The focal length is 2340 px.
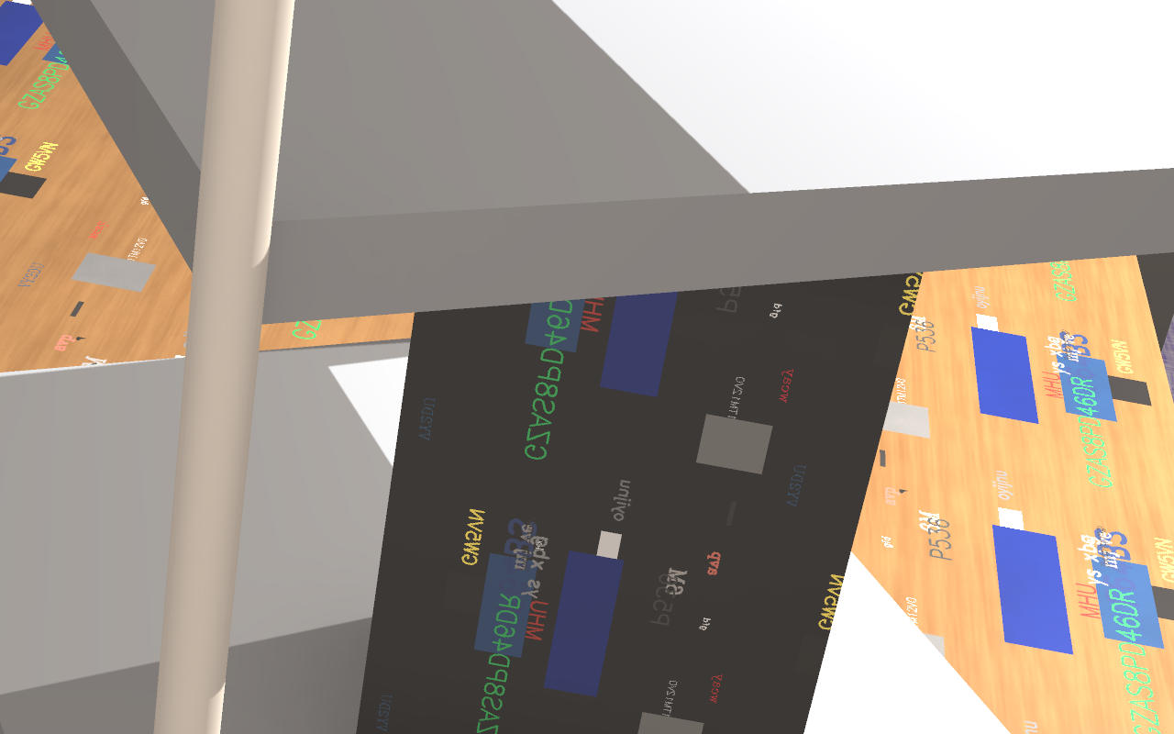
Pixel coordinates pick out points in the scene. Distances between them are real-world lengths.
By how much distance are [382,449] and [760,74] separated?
0.822 feet

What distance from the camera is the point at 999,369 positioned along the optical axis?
116.6cm

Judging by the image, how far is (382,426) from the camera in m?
0.643

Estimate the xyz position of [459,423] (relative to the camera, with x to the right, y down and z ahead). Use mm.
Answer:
(-25, 11, 465)

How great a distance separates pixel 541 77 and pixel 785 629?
145 mm

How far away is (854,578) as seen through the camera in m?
0.615

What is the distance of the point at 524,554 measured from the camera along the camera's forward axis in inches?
18.84

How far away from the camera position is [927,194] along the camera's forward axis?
0.382 m

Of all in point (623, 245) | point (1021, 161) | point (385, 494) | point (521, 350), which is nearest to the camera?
point (623, 245)

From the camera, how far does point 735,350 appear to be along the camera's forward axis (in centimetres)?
45.1

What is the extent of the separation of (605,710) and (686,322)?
0.312 feet

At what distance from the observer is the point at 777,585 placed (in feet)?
1.565

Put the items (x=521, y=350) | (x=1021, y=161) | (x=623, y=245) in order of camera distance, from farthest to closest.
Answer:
(x=521, y=350) > (x=1021, y=161) > (x=623, y=245)

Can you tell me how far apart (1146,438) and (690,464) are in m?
0.709

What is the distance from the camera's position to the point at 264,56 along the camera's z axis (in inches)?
12.29

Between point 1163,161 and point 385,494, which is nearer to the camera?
point 1163,161

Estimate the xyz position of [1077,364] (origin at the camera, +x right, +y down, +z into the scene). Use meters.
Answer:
(0.248, -0.001, 1.184)

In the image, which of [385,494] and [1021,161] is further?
[385,494]

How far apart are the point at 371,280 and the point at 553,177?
0.114 ft

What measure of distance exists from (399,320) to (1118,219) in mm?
732

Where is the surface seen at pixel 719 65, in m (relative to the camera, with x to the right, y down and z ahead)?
(0.023, -0.053, 0.410)

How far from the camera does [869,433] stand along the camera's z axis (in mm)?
458
